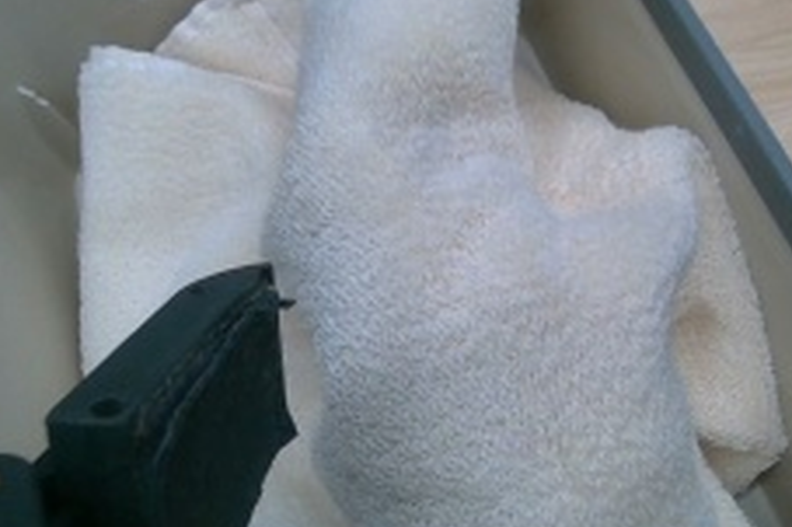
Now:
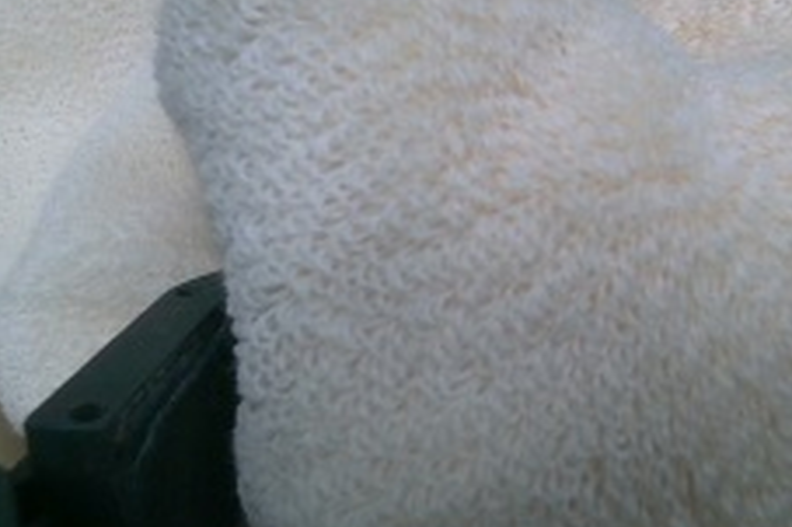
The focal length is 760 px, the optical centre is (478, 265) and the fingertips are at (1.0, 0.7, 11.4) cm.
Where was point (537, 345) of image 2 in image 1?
[470, 367]
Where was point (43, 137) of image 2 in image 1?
[143, 270]
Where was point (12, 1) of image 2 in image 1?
[124, 179]
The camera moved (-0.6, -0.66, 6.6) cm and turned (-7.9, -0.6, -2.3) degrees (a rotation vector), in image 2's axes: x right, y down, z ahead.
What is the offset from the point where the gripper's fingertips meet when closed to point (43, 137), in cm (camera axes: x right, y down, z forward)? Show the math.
Same point in image 1: (143, 270)
Lens distortion: small
Corrected for the turn = (143, 270) rotated by (7.9, 0.6, 2.3) degrees = (151, 151)
Disparity in x = 151 - 43 = 108 px
Pixels from centre = 151 - 478 = -327 px
Depth = (focal length · move right - pixels from centre · move ahead) / disparity = (760 · (-0.6) - (-327) · 6.6) / 108 = (-456 - (-2158.2)) / 108 = 1702.2 / 108 = 15.8 cm
Right of the camera = (x - centre x) · depth / focal length = (43 - 478) · 15.8 / 760 = -9.0 cm
Down from the camera = (y - centre y) · depth / focal length = (137 - 265) · 15.8 / 760 = -2.7 cm
From the fingertips = (right, down, depth) - fingertips = (-9.0, -2.7, 15.8) - (1.0, 0.7, 11.4) = (-10.0, -3.4, 4.4) cm
Between the fingers? no
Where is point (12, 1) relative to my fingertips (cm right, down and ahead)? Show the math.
Same point in image 1: (124, 179)
Lens distortion: small
Corrected for the turn = (124, 179) rotated by (7.9, 0.6, 2.3) degrees = (130, 57)
Disparity in x = 130 - 12 = 118 px
Pixels from centre = 130 - 478 = -348 px
Depth = (focal length · move right - pixels from centre · move ahead) / disparity = (760 · (-0.6) - (-348) · 6.6) / 118 = (-456 - (-2296.8)) / 118 = 1840.8 / 118 = 15.6 cm
Right of the camera ≈ -9.7 cm
Down from the camera ≈ -5.5 cm
From the fingertips = (right, down, depth) - fingertips = (-9.7, -5.5, 15.6) - (1.0, 0.7, 11.4) = (-10.7, -6.2, 4.2) cm
Between the fingers? no
